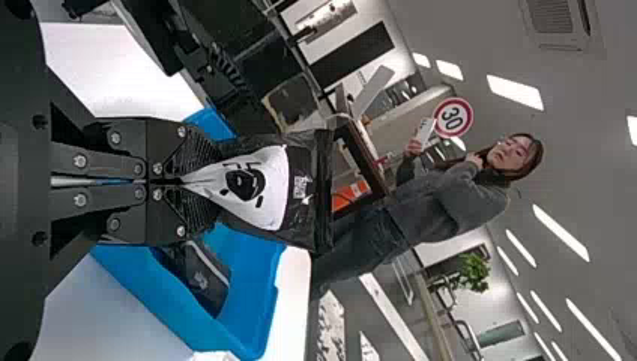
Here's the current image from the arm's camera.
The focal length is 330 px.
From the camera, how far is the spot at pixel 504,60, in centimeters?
Approx. 375.5 cm
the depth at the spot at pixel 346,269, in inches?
Approx. 50.7 in
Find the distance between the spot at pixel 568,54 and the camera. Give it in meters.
Approx. 2.740 m
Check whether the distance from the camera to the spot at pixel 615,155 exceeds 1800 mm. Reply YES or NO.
YES
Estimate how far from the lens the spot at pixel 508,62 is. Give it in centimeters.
Approx. 368.8 cm
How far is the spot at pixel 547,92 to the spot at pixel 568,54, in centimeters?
Approx. 60.1 cm
